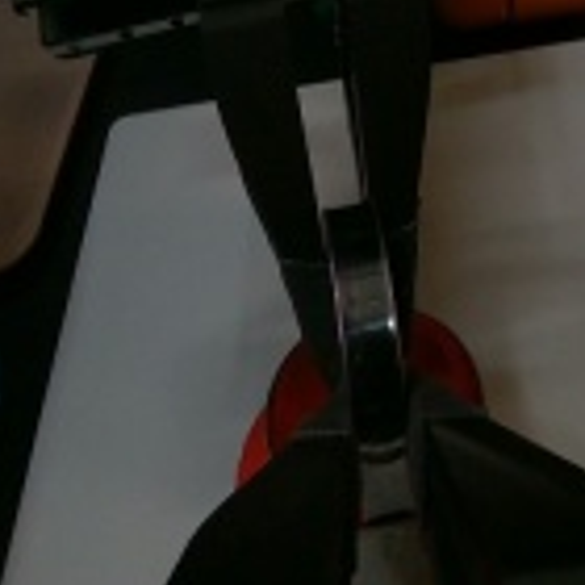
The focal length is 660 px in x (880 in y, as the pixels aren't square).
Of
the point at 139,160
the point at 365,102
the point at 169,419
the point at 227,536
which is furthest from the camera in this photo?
the point at 139,160

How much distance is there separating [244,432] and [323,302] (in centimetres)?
8.2

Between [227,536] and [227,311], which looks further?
[227,311]

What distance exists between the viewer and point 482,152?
28.6 centimetres

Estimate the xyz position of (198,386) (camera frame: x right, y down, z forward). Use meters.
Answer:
(-0.035, 0.027, 0.256)

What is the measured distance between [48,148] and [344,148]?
0.512 feet

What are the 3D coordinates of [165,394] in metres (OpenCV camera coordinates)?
(-0.048, 0.029, 0.256)

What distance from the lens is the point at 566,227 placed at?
0.255 meters

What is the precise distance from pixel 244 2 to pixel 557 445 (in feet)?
0.477

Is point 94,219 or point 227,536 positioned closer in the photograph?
point 227,536

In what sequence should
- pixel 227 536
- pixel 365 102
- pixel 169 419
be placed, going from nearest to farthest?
pixel 227 536 → pixel 365 102 → pixel 169 419

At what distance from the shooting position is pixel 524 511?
0.265ft

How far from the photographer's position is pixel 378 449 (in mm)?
132

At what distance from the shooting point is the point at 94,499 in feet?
0.781

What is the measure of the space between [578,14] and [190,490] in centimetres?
25.7

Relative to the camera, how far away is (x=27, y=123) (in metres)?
0.368

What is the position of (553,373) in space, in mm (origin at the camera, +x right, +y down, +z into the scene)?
(93, 22, 224)

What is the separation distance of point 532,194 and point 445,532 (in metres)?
0.187

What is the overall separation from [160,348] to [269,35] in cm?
13.5

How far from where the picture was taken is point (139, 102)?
36.0cm

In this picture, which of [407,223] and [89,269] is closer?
[407,223]

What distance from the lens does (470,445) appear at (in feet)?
0.332

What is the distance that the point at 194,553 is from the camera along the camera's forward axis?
82 mm
